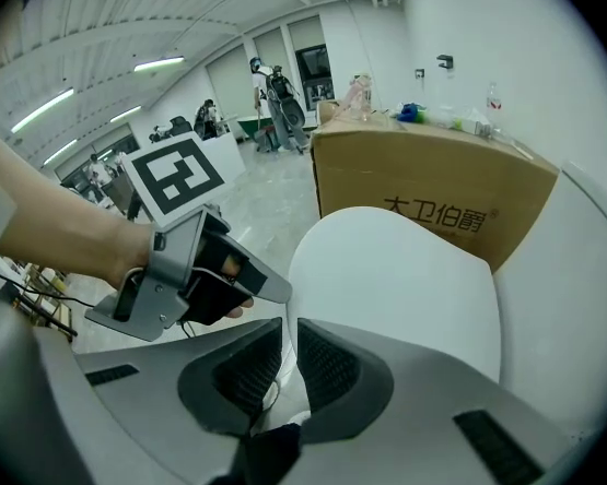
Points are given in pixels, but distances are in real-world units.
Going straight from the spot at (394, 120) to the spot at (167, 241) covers 30.3 inches.
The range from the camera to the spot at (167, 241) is 3.4 inches.
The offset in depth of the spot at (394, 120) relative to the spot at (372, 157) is 3.9 inches.
